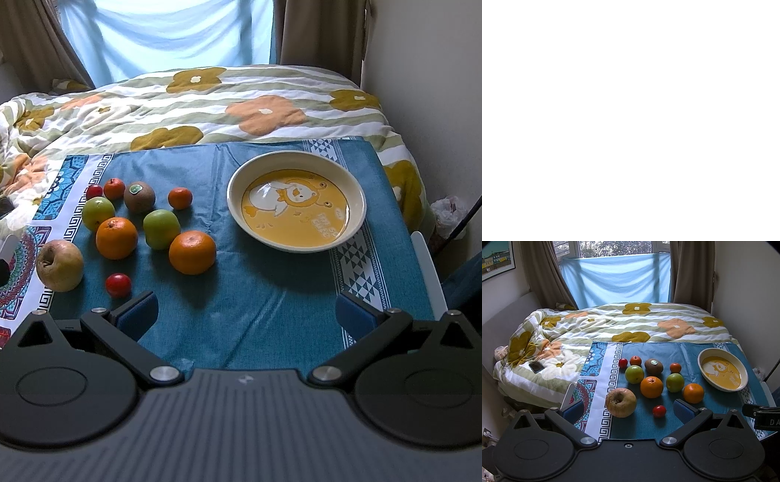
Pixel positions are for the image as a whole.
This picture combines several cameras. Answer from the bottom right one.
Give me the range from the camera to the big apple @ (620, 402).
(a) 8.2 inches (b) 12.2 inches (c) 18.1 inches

b

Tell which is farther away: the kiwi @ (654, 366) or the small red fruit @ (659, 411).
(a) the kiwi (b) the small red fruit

a

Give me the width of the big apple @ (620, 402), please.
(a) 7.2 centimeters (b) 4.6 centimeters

a

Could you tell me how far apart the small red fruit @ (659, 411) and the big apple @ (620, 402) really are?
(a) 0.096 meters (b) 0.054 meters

a

